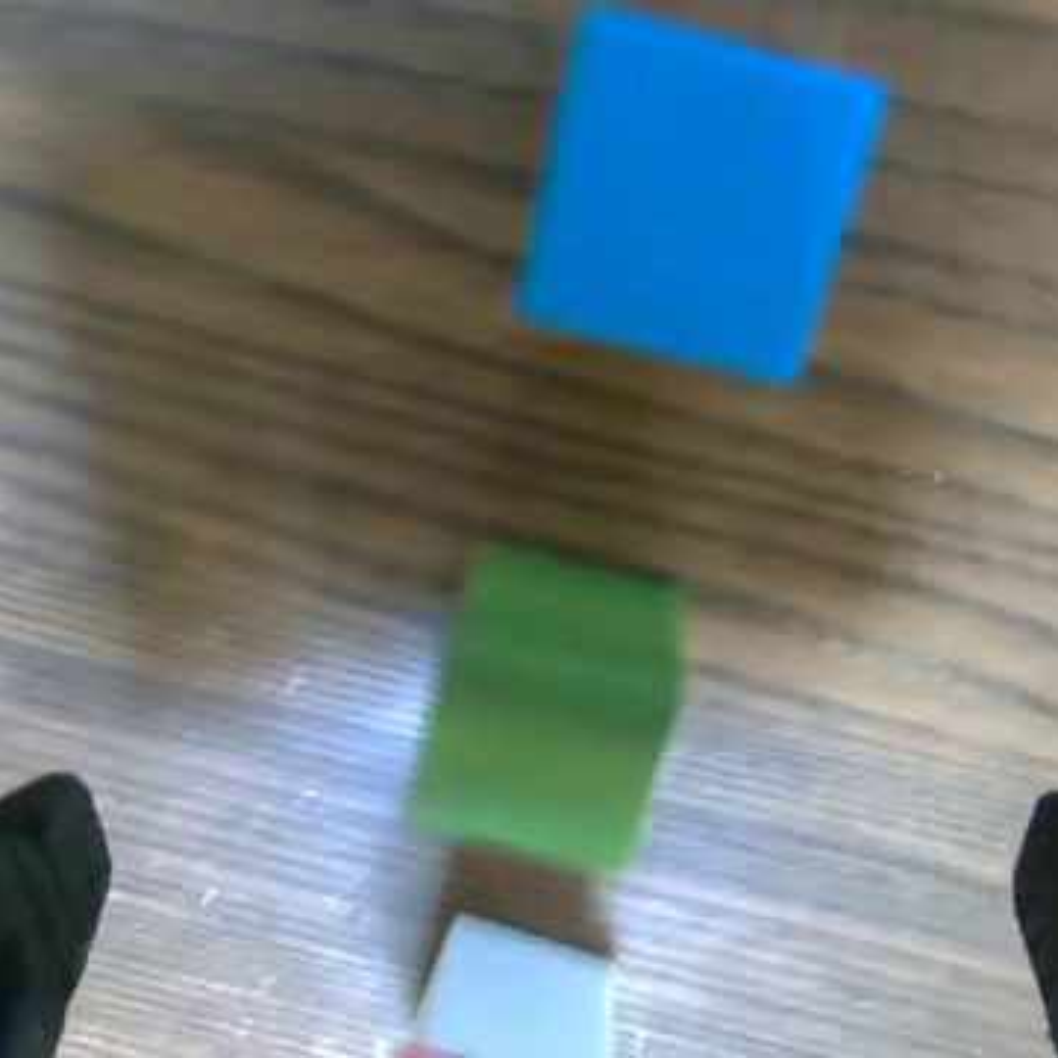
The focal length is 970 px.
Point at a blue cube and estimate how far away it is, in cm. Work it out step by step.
Location: (712, 136)
Opposite edges: (547, 158), (841, 240)
Size in the image = √((841 − 547)² + (240 − 158)²) = 305 px
Physical size ≈ 2.6 cm
Distance = focal length × physical size / size in the image = 970 × 2.6 / 305 = 8.3 cm
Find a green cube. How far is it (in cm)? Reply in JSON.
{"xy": [562, 665], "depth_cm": 10.1}
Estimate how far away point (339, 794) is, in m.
0.139
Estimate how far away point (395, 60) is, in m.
0.104
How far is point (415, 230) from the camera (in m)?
0.110
